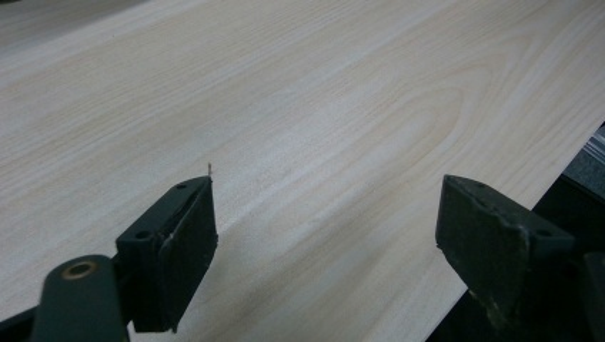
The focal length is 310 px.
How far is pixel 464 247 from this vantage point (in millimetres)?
80

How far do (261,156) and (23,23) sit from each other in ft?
0.440

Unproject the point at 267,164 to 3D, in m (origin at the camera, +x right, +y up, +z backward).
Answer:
(-0.015, 0.003, -0.133)

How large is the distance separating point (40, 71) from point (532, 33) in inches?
10.75

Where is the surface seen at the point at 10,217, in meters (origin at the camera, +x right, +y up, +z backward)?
(-0.105, -0.017, -0.111)

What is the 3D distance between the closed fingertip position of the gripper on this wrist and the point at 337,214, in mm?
17

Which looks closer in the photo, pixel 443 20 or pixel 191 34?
pixel 191 34

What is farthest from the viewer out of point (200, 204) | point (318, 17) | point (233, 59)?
point (318, 17)

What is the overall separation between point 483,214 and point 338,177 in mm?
68

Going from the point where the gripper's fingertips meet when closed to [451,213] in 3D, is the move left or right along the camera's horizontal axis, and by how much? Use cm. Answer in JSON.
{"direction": "right", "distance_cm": 3.0}

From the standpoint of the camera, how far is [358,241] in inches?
4.84

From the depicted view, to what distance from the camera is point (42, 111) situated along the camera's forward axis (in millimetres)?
130

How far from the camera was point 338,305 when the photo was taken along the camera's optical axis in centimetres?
11.1

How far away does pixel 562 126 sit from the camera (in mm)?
164

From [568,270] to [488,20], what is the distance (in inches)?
7.39

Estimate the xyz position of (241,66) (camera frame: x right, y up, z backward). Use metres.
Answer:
(-0.030, 0.053, -0.154)

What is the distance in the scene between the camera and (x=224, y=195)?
124 millimetres

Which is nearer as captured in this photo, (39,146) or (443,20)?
(39,146)

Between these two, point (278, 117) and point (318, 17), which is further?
point (318, 17)

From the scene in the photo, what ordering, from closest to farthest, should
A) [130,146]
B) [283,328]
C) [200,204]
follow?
[200,204], [283,328], [130,146]

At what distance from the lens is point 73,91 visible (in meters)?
0.136

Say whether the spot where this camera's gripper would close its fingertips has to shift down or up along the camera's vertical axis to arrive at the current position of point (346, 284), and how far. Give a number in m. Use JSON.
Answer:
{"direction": "down", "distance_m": 0.035}

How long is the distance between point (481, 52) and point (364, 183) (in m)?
0.119

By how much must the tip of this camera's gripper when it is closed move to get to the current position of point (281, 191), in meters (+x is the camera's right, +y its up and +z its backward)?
(-0.018, -0.001, -0.015)

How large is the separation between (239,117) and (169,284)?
0.090 meters

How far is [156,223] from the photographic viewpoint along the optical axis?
0.068 metres

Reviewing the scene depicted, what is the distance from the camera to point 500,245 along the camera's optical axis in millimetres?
68
